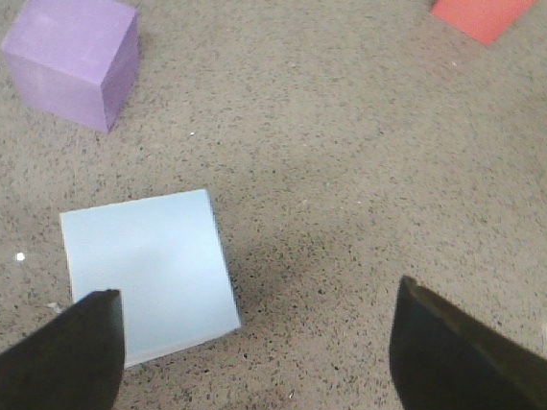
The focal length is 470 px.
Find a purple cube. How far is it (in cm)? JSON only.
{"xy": [70, 50], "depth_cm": 27.7}
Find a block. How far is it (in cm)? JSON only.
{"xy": [154, 249], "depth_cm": 18.9}
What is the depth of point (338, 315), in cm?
32.2
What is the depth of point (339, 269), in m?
0.33
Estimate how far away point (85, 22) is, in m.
0.28
